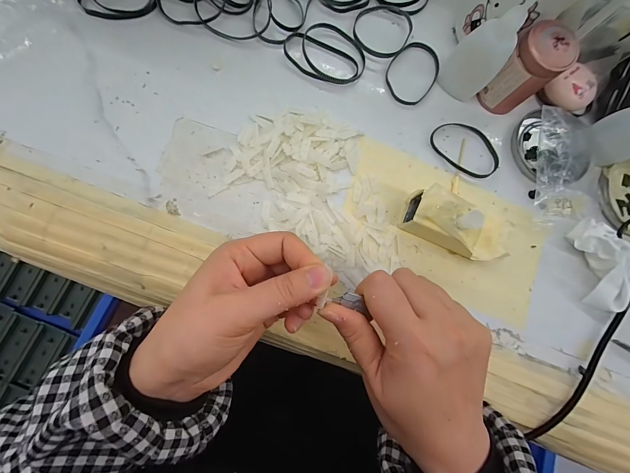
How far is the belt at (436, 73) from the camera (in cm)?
28.4
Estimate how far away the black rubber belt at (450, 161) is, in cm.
27.9
